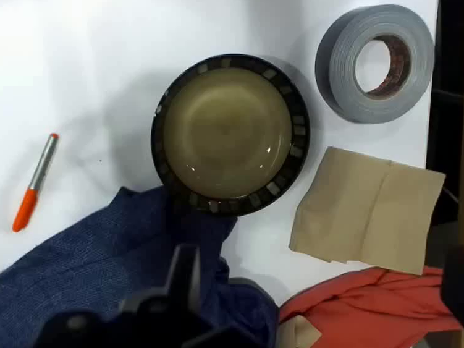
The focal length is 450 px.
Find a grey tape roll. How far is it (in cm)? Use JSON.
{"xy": [416, 36], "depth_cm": 57.9}
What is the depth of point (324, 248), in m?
0.72
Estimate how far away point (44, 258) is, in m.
0.59
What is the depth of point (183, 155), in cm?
59.2
